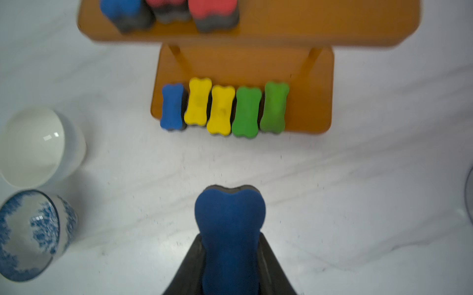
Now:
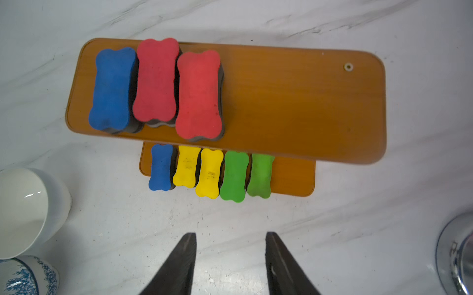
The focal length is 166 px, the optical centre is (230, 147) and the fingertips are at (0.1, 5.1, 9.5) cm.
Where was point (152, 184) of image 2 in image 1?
[163, 123]
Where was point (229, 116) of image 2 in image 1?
[245, 1]
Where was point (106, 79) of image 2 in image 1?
out of view
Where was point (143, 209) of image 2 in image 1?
[155, 153]
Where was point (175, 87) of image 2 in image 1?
out of view
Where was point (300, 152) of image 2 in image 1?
[319, 33]
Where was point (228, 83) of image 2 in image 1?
out of view
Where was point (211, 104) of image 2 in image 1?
out of view
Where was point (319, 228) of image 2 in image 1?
[336, 166]
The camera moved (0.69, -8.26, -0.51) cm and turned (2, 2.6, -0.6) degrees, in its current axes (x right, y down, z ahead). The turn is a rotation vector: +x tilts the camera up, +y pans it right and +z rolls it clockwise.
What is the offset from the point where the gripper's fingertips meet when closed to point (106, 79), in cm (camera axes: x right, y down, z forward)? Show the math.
In image 1: out of view, so can't triangulate
Estimated depth ≈ 14.5 cm
Right of the camera ≈ -10.9 cm
Down from the camera ≈ -5.6 cm
From the fingertips = (right, down, depth) − fingertips = (-10.9, -5.6, 14.5) − (0.1, 5.1, 9.5) = (-11.0, -10.7, 5.0) cm
Would the fingertips close on that exact spot? no
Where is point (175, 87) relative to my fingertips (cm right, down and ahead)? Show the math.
In image 1: out of view, so can't triangulate
Estimated depth ≈ 14.3 cm
Right of the camera ≈ -4.7 cm
Down from the camera ≈ -4.8 cm
From the fingertips = (right, down, depth) − fingertips = (-4.7, -4.8, 14.3) − (0.1, 5.1, 9.5) = (-4.8, -9.9, 4.8) cm
Would the fingertips close on that exact spot? no
